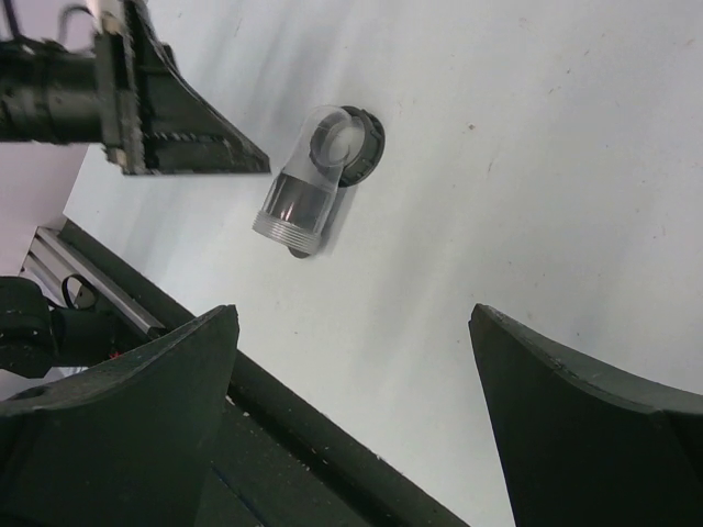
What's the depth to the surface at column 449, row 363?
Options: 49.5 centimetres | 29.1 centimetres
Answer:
29.1 centimetres
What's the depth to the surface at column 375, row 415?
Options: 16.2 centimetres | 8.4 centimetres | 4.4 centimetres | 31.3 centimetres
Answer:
31.3 centimetres
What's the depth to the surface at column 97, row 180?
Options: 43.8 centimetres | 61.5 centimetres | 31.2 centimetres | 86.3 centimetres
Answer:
61.5 centimetres
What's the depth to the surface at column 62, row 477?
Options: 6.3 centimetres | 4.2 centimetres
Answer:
6.3 centimetres
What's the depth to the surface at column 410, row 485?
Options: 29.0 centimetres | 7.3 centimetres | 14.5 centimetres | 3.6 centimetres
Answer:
29.0 centimetres
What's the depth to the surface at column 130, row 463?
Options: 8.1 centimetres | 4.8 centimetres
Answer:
8.1 centimetres
